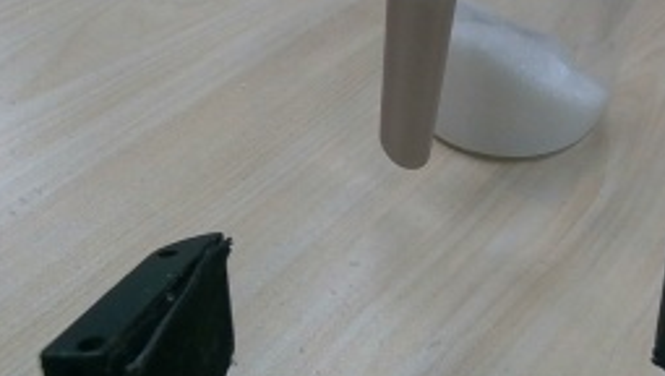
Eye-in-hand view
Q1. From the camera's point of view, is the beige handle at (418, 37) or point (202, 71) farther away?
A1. point (202, 71)

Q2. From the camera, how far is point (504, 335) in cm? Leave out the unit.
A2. 15.9

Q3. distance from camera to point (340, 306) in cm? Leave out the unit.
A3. 16.8

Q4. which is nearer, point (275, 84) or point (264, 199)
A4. point (264, 199)

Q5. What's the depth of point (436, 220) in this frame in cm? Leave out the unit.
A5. 18.6

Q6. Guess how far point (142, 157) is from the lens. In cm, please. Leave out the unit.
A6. 21.1

